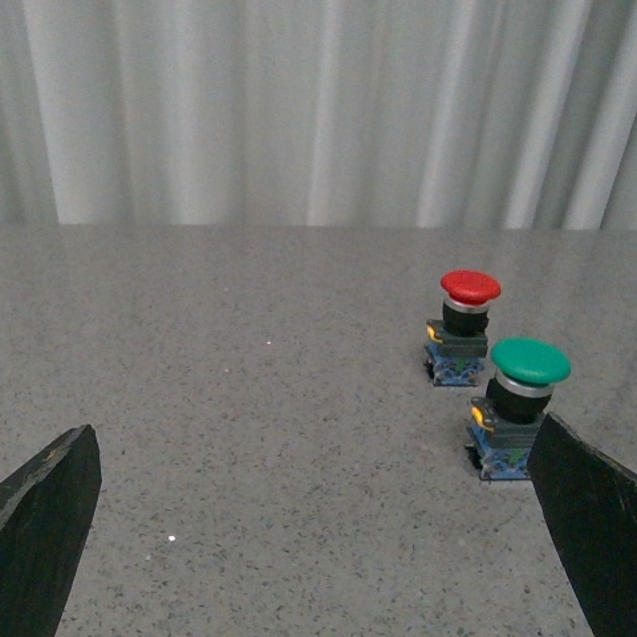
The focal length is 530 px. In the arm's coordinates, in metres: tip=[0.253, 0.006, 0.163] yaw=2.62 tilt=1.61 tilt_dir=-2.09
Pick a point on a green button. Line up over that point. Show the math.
Green button: at (527, 364)
Going straight down, the gripper lands: below the image
Offset right in the image ≈ 0.131 m
Offset up in the image ≈ 0.148 m
Image right, in the arm's axes = (cos(yaw), sin(yaw)) = (cos(2.62), sin(2.62)) = (-0.867, 0.498)
Image up, in the arm's axes = (-sin(yaw), cos(yaw)) = (-0.498, -0.867)
Move = offset right × image right + offset up × image up = 0.131 × (-0.867, 0.498) + 0.148 × (-0.498, -0.867) = (-0.187, -0.063) m
New position = tip + move = (0.253, 0.006) + (-0.187, -0.063) = (0.066, -0.057) m
Length of the move = √((-0.187)² + (-0.063)²) = 0.197 m
Already lined up (within 0.02 m)? 0.197 ≥ 0.02, so no
